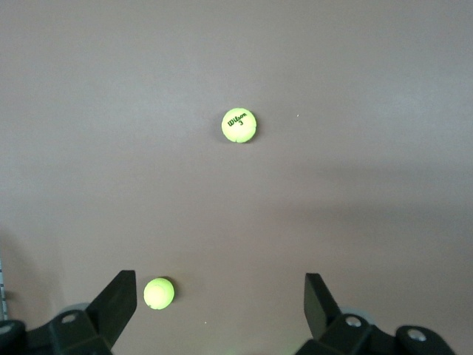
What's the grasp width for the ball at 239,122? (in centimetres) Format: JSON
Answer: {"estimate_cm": 6.7}
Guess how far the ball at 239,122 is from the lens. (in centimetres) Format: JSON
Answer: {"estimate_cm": 55.4}
